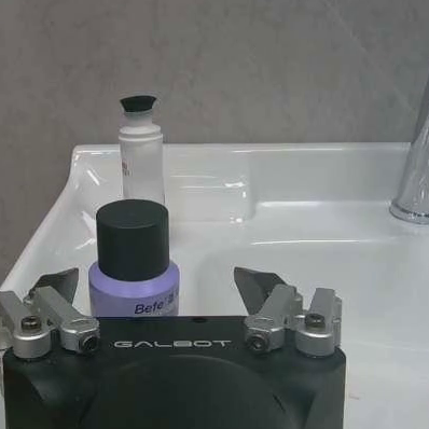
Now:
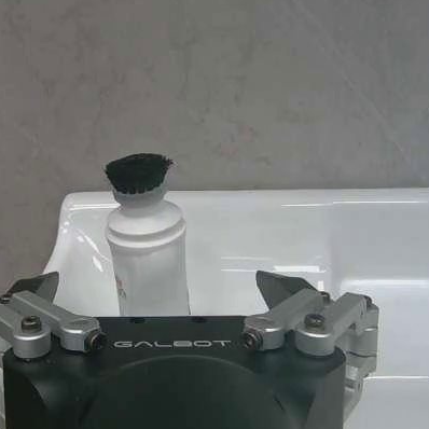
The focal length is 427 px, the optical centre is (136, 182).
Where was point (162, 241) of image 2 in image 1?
[152, 138]
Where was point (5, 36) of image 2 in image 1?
[39, 34]
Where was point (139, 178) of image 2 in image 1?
[139, 104]
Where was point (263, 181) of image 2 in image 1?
[208, 137]
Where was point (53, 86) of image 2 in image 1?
[69, 70]
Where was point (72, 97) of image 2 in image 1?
[82, 78]
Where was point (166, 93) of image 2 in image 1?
[145, 76]
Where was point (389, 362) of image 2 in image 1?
[281, 236]
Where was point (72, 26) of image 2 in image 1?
[86, 30]
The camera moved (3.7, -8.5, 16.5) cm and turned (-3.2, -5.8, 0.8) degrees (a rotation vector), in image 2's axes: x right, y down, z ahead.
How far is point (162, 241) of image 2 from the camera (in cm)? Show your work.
Match in image 1: (152, 138)
Lens distortion: small
Without the rotation = (152, 138) rotated by (3.2, 5.8, -0.8) degrees = (195, 113)
Shift in y = 113 - 241 = -128 px
Pixels from centre = 113 - 182 = -69 px
Depth = (focal length * move down - pixels from centre * move ahead) / shift = (427 * (-8.5) - (-69) * 16.5) / (-128) = (-3629.5 - (-1138.5)) / (-128) = -2491 / (-128) = 19.5 cm
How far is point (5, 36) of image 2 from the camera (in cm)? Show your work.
Match in image 1: (39, 34)
Lens distortion: small
Without the rotation = (39, 34) rotated by (3.2, 5.8, -0.8) degrees = (80, 11)
Shift in x = 80 - 5 = 75 px
Pixels from centre = 80 - 136 = -56 px
Depth = (focal length * move right - pixels from centre * move ahead) / shift = (427 * 3.7 - (-56) * 16.5) / 75 = (1579.9 - (-924)) / 75 = 2503.9 / 75 = 33.4 cm
